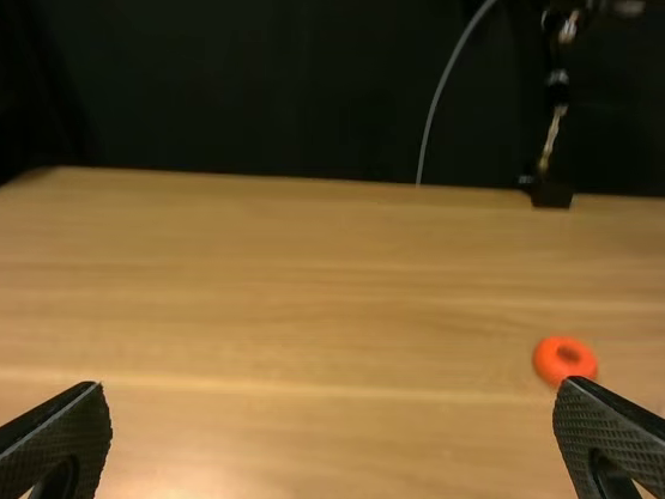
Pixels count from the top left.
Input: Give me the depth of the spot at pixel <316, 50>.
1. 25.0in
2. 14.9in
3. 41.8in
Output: 1.
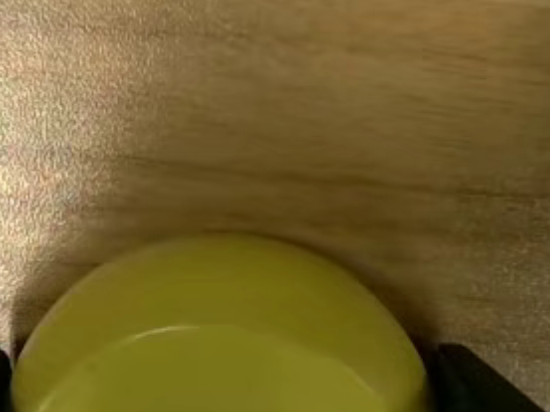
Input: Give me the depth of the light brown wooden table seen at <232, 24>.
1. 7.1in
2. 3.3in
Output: 2.
